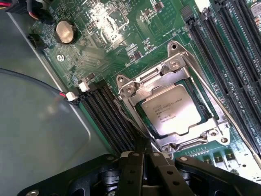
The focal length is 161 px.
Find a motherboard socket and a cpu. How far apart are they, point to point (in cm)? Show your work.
Motherboard socket: at (171, 78), depth: about 13.4 cm
Cpu: at (173, 109), depth: about 14.3 cm
Difference in the image plane: about 2.7 cm
Depth difference = 14.3 - 13.4 = 0.9 cm
Distance = sqrt(difference in the image plane^2 + depth difference^2) = sqrt(2.7^2 + 0.9^2) = 2.8 cm
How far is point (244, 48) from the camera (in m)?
0.114
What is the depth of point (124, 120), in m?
0.170
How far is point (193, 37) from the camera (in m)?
0.121
